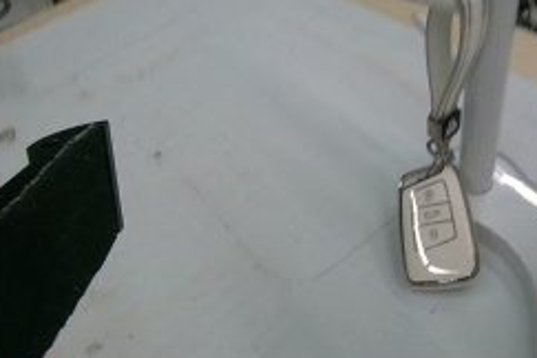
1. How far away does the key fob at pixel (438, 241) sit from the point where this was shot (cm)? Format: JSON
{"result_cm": 25.6}
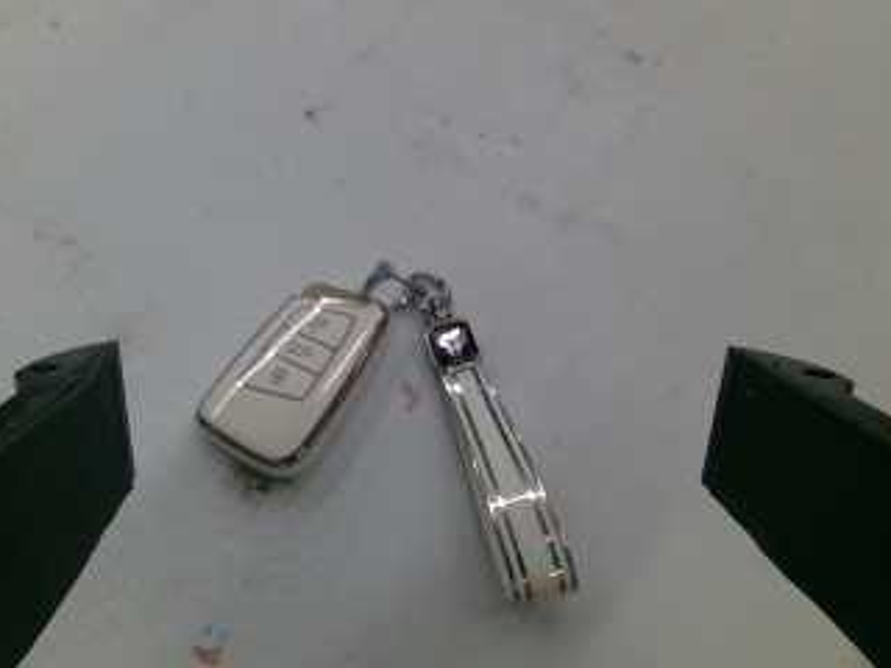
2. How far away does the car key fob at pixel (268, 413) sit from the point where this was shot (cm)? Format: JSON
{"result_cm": 18.7}
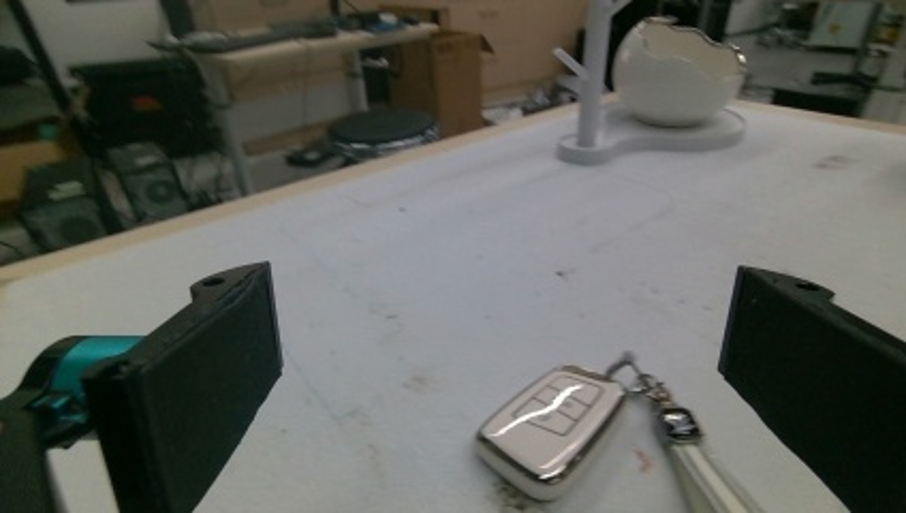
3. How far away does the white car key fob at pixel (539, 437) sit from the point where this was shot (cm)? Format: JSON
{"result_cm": 18.6}
